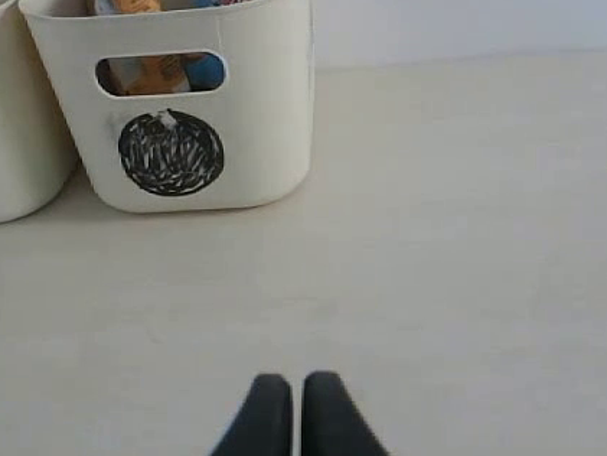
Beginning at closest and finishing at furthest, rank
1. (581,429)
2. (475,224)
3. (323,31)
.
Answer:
(581,429) → (475,224) → (323,31)

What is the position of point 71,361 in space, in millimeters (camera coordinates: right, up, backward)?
(-125, -72, -383)

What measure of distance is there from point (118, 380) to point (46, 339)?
5.8cm

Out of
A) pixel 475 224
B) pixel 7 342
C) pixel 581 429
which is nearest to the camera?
pixel 581 429

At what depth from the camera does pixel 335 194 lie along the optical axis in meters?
0.50

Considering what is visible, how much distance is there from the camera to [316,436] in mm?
94

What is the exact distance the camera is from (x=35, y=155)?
0.49 metres

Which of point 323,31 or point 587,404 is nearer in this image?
point 587,404

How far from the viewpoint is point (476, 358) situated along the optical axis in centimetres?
36.2

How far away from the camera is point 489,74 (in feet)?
2.09

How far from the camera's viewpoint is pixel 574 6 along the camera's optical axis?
638 millimetres

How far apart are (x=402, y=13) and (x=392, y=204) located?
242 mm

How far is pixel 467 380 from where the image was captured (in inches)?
13.79

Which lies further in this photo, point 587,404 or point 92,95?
point 92,95

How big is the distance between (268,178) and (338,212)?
2.05 inches

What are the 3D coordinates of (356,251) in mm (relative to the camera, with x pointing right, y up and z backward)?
(33, -15, -442)

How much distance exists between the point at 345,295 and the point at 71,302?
163mm

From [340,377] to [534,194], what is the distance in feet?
0.68

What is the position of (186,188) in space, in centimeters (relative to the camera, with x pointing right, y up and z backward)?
(-7.7, 2.6, -46.8)

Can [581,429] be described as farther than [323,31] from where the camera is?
No

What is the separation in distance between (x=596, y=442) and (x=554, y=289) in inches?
4.08

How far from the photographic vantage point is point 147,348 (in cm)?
38.7

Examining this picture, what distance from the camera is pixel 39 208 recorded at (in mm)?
510
